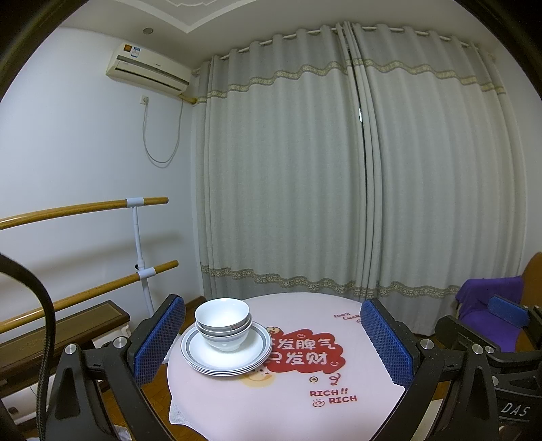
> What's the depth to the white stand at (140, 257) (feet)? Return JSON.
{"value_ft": 4.3}
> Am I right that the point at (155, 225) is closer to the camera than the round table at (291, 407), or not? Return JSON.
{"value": false}
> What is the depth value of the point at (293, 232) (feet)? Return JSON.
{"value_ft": 5.4}
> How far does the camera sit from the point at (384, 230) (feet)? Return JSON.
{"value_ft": 4.4}
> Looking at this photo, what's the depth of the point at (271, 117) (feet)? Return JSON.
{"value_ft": 5.3}
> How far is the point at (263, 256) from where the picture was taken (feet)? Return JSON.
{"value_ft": 5.9}
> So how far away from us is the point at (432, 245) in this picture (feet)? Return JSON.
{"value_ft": 4.0}
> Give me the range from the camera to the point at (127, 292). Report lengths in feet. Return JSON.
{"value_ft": 4.5}
